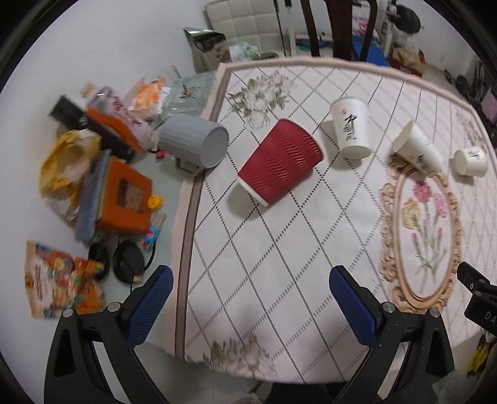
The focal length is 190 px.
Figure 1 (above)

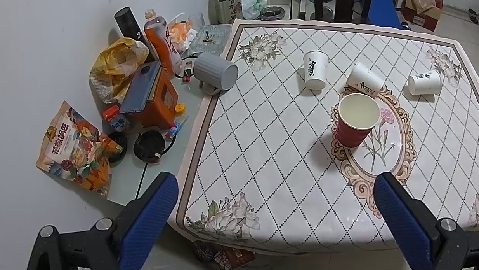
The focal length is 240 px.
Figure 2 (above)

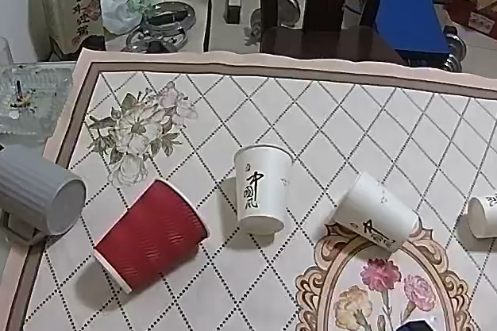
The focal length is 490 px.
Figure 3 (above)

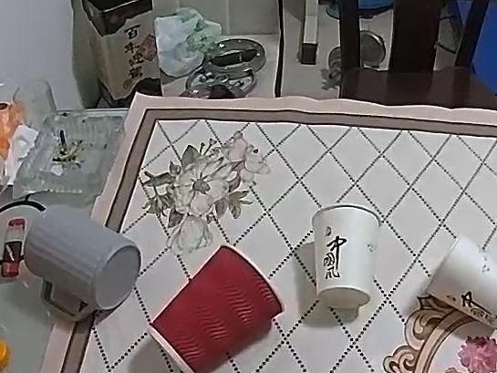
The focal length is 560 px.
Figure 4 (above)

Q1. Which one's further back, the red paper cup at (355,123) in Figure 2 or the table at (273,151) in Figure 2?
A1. Farther: the table

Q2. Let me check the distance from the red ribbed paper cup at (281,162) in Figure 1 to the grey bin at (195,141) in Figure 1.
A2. About 0.130 meters apart.

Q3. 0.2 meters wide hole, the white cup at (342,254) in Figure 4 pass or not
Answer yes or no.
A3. yes

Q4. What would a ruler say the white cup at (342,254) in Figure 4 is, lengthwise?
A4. Around 0.108 meters long.

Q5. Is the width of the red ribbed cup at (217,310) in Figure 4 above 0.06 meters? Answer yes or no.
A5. yes

